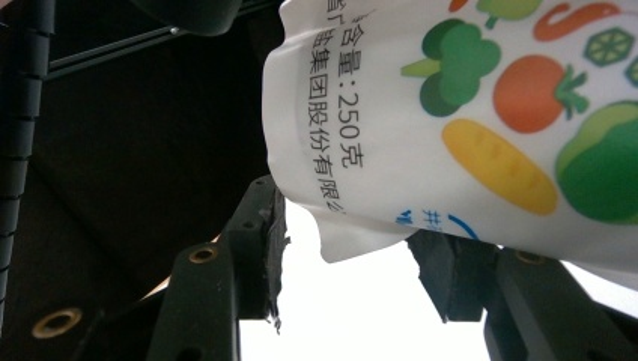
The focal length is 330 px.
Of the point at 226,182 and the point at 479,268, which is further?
the point at 226,182

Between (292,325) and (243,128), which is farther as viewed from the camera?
(243,128)

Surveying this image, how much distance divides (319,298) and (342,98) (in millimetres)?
225

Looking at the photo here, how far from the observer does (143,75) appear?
90.9 centimetres

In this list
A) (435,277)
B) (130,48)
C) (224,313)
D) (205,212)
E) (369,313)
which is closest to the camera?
(224,313)

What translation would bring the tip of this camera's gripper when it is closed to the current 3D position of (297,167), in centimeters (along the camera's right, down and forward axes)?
(-1.4, -1.0, -3.1)

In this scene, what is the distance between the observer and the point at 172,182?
3.356ft

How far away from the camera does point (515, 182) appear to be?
0.060 meters

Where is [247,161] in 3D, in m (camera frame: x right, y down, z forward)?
(-0.259, -0.067, 1.198)

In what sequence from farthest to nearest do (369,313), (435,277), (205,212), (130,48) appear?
(205,212) > (130,48) > (369,313) > (435,277)

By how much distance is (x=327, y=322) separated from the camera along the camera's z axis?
0.788 feet

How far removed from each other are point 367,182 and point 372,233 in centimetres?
1.7

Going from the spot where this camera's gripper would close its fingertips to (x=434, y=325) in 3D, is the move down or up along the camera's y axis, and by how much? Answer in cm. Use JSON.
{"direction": "down", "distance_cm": 8.5}

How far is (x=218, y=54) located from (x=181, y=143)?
1.013 feet

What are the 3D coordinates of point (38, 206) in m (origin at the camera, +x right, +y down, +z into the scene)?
(-0.684, 0.066, 0.793)

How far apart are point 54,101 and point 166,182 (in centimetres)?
34.2

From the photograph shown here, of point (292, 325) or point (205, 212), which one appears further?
point (205, 212)

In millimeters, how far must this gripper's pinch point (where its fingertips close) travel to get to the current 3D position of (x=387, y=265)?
174

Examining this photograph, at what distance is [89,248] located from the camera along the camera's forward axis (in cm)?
89.2

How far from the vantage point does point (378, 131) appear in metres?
0.067

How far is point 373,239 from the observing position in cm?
8.4

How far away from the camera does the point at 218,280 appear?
65mm

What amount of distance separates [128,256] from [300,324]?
2.969ft

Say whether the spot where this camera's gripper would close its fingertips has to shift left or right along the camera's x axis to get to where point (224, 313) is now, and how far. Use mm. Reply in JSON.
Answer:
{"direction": "left", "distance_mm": 25}

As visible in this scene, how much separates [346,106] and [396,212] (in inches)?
1.03

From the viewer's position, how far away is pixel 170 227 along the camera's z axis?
103.7 centimetres

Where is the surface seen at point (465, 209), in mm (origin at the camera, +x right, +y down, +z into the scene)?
(30, 6, 66)
